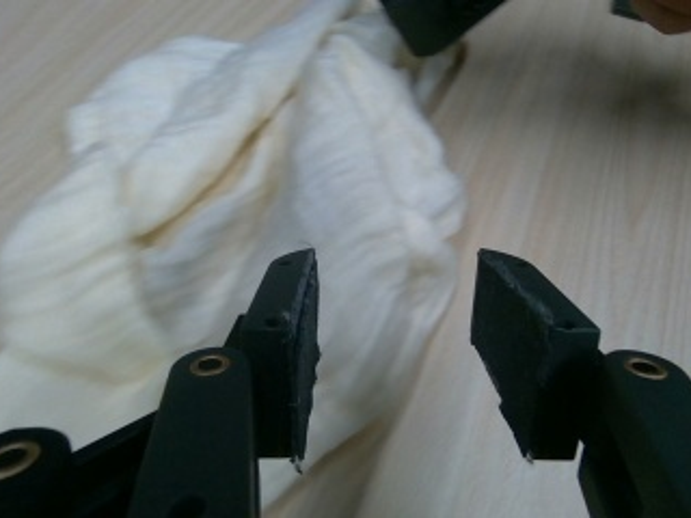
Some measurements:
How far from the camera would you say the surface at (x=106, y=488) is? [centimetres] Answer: Around 6.2 centimetres.
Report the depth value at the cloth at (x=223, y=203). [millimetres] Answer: The cloth at (x=223, y=203) sits about 175 millimetres away.
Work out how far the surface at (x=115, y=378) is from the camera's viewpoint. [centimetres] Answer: Around 13.8 centimetres.
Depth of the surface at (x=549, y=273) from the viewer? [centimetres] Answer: Estimated at 16.9 centimetres.
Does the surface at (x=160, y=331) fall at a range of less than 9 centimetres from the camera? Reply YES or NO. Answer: NO
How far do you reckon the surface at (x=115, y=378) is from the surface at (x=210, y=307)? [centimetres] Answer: Roughly 3.4 centimetres.
